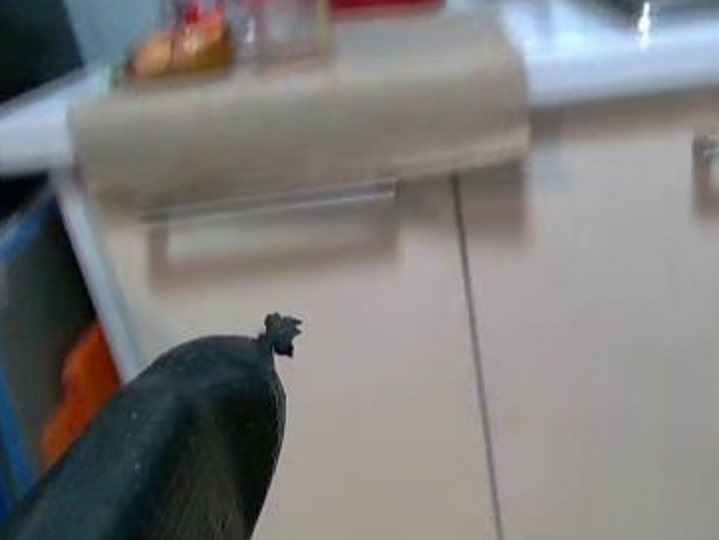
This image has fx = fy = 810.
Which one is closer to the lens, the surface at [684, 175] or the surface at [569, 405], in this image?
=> In this photo, of the surface at [684, 175] and the surface at [569, 405], the one closer to the camera is the surface at [684, 175].
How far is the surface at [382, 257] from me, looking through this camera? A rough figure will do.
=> In this image, the depth of the surface at [382, 257] is roughly 0.65 m.
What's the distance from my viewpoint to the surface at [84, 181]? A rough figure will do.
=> The distance from the camera to the surface at [84, 181] comes out to 0.65 m.
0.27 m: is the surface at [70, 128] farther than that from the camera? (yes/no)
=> yes
